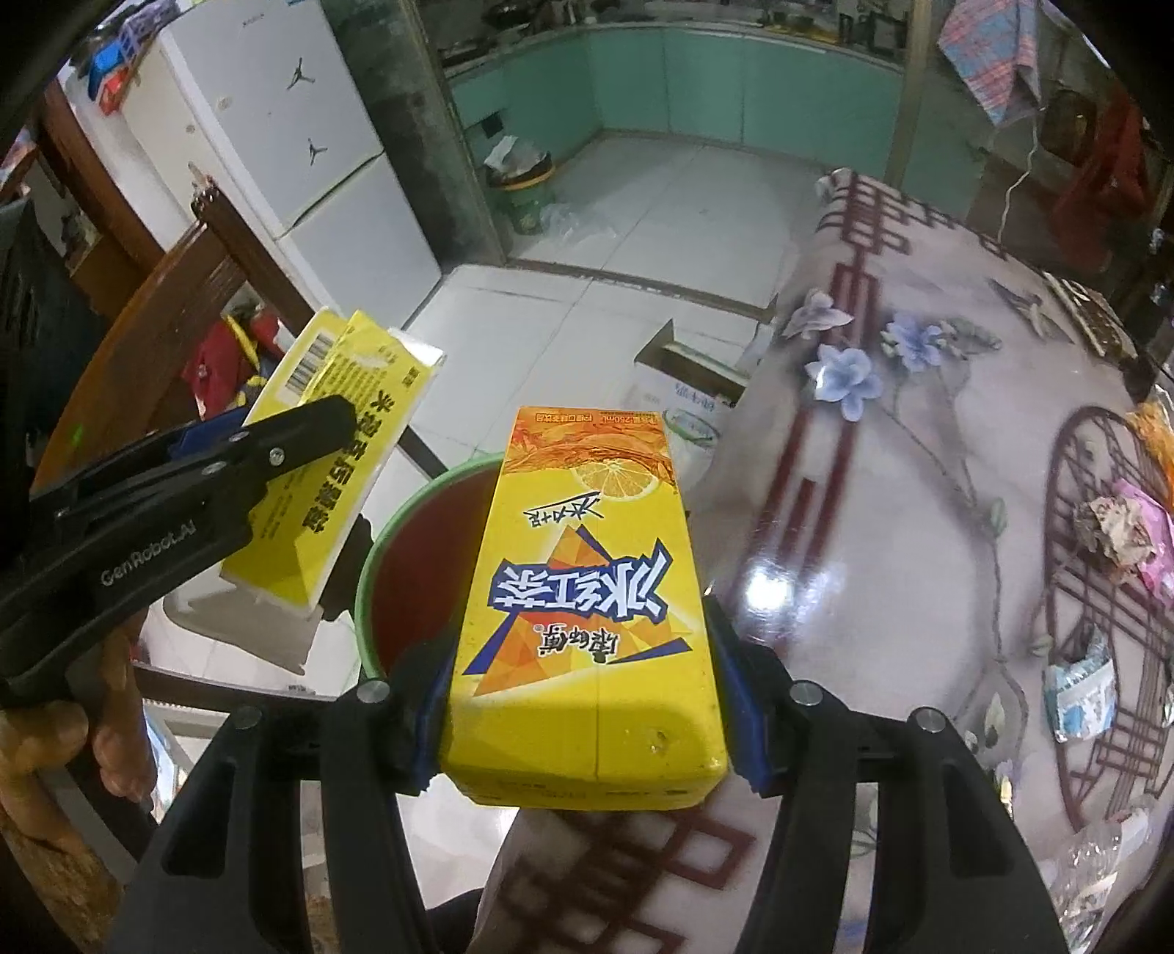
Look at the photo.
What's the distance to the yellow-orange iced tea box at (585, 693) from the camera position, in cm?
approximately 8.3 centimeters
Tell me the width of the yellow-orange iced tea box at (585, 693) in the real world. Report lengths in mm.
approximately 54 millimeters
